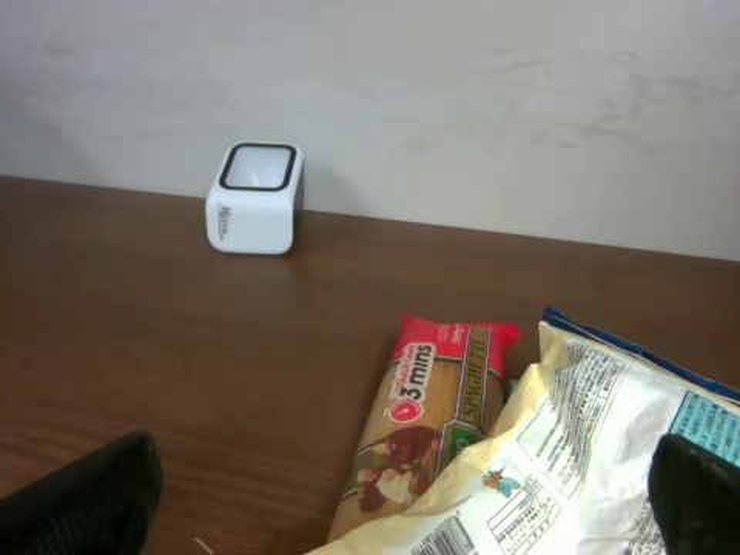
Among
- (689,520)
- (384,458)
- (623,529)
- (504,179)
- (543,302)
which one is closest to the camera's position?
(689,520)

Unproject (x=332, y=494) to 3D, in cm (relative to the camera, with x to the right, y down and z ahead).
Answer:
(-2.1, 12.5, 29.0)

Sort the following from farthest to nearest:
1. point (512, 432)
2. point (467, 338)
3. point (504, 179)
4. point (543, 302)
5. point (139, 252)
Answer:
1. point (504, 179)
2. point (139, 252)
3. point (543, 302)
4. point (467, 338)
5. point (512, 432)

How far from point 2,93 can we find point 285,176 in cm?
43.3

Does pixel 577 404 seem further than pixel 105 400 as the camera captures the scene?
No

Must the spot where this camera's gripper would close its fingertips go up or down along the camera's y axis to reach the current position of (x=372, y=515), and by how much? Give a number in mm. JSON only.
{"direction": "down", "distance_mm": 79}

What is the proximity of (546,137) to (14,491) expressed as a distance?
0.557 m

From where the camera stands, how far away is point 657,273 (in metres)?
0.540

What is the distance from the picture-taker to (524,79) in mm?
536

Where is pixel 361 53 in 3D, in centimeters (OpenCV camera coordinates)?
(-0.9, -25.3, 56.2)

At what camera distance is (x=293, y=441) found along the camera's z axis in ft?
1.065

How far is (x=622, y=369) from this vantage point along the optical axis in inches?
9.92

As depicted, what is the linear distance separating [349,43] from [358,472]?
46.9 centimetres

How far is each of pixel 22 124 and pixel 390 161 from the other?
50.6cm

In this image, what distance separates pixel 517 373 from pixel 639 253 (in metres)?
0.306

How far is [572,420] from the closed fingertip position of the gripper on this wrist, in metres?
0.179

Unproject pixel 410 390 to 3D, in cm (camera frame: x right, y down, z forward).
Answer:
(2.6, 7.0, 31.0)

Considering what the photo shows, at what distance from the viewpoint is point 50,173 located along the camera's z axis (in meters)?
0.728

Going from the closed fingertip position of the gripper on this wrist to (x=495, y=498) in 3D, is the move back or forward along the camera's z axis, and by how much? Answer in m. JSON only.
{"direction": "forward", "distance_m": 0.114}

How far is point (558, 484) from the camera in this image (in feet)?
0.715

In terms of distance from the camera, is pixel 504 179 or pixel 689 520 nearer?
pixel 689 520

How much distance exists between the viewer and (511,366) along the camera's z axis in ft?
1.290

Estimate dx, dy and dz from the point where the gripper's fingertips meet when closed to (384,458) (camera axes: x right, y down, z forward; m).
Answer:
(0.002, 0.062, 0.173)

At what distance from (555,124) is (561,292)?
19.6 cm

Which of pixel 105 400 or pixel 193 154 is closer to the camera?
pixel 105 400

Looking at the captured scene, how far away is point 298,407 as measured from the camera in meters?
0.351

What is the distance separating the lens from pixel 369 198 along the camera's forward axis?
0.640 metres
